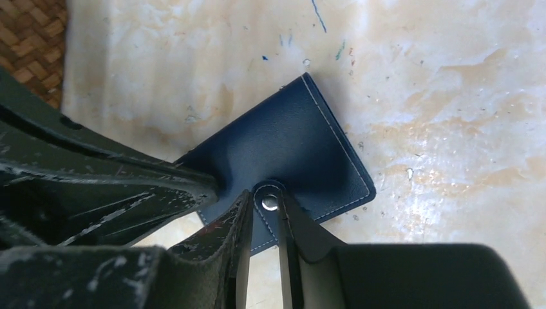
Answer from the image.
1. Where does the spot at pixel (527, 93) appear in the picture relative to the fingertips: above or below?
Above
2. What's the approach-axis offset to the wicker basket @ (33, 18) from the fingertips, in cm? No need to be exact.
About 11 centimeters
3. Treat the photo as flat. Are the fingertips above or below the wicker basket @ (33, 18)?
Below
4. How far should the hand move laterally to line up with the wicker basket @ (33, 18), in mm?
155 millimeters left
